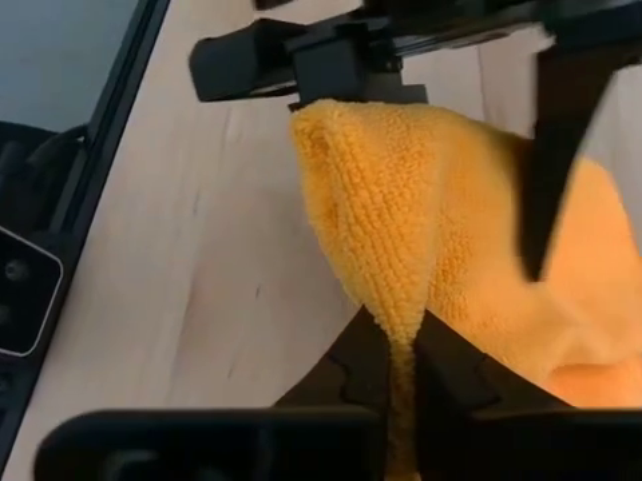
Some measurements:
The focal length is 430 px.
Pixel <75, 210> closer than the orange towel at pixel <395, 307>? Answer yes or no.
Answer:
No.
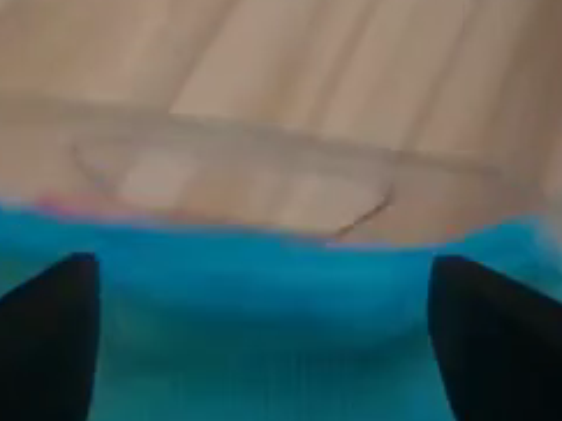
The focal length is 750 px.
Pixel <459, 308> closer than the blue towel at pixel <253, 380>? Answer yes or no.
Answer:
Yes.
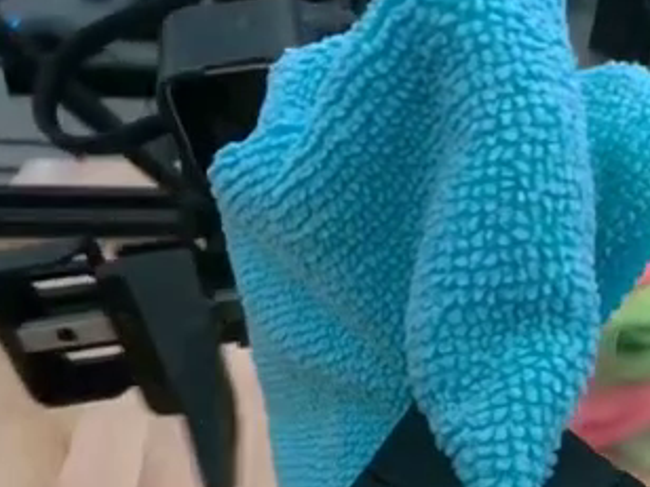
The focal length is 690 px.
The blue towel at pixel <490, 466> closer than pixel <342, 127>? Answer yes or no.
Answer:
Yes.
